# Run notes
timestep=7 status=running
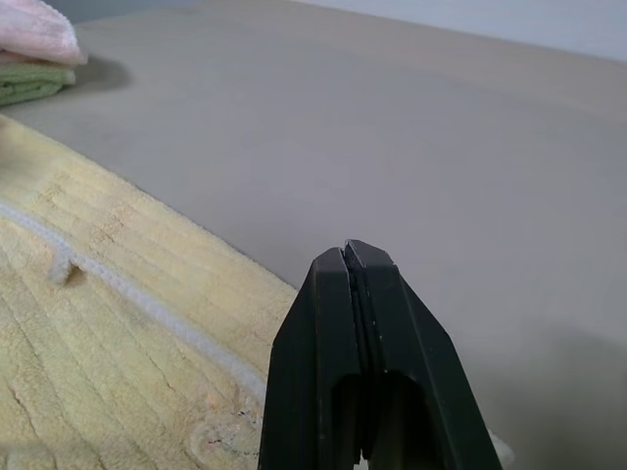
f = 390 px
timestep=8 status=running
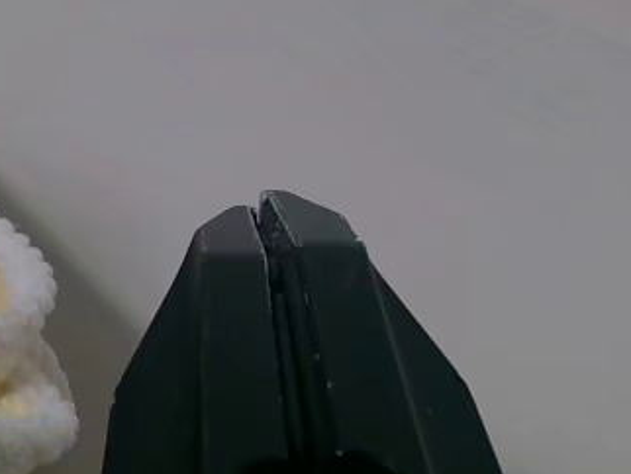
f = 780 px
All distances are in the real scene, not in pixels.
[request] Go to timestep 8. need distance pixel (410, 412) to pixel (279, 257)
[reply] around 2.2 cm
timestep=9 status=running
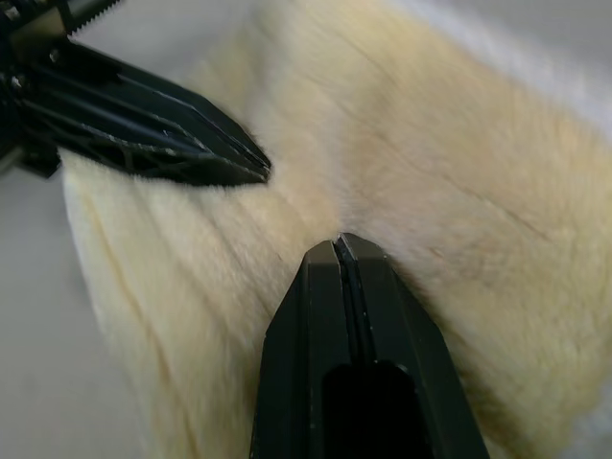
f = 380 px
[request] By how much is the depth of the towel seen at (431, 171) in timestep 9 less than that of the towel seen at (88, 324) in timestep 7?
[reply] 9.9 cm
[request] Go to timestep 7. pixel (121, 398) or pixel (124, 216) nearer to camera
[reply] pixel (121, 398)
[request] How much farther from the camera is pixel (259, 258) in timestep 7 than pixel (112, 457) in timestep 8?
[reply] 16.8 cm
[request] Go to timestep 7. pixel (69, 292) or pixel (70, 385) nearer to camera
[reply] pixel (70, 385)
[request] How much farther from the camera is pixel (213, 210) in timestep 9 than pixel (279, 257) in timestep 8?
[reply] 3.0 cm
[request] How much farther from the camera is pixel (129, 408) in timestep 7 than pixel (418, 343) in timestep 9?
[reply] 9.7 cm
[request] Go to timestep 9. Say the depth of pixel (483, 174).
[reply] around 8.5 cm
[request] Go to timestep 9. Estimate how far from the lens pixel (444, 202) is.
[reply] around 8.6 cm
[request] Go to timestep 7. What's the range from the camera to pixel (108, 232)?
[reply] around 24.2 cm
